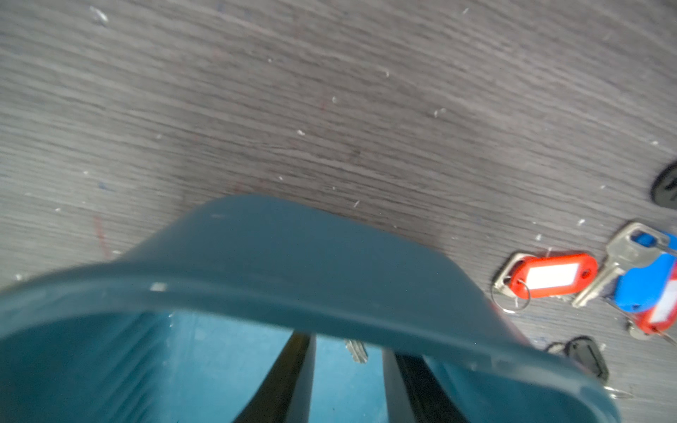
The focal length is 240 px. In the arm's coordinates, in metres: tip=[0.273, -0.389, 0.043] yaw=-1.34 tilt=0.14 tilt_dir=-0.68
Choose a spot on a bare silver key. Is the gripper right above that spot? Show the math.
Bare silver key: at (621, 254)
Spot straight below the gripper: (337, 290)
Offset right in the image ≈ 0.147 m
Offset up in the image ≈ 0.014 m
Image right, in the arm's axes = (cos(yaw), sin(yaw)) = (cos(-1.34), sin(-1.34)) = (0.229, -0.973)
Image up, in the arm's axes = (-sin(yaw), cos(yaw)) = (0.973, 0.229)
Move = offset right · image right + offset up · image up = 0.147 · (0.229, -0.973) + 0.014 · (0.973, 0.229) = (0.047, -0.140) m
Goal = tip + move = (0.273, -0.389) + (0.047, -0.140) = (0.320, -0.529) m
Distance to move = √(0.047² + (-0.140)²) = 0.148 m
Lined up (within 0.02 m)? 0.148 ≥ 0.02, so no
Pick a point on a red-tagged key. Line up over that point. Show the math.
Red-tagged key: at (560, 275)
Spot straight below the gripper: (337, 290)
Offset right in the image ≈ 0.117 m
Offset up in the image ≈ 0.003 m
Image right, in the arm's axes = (cos(yaw), sin(yaw)) = (cos(-1.34), sin(-1.34)) = (0.229, -0.973)
Image up, in the arm's axes = (-sin(yaw), cos(yaw)) = (0.973, 0.229)
Move = offset right · image right + offset up · image up = 0.117 · (0.229, -0.973) + 0.003 · (0.973, 0.229) = (0.030, -0.113) m
Goal = tip + move = (0.273, -0.389) + (0.030, -0.113) = (0.303, -0.502) m
Distance to move = √(0.030² + (-0.113)²) = 0.117 m
Lined up before the move (within 0.02 m)? 0.117 ≥ 0.02, so no
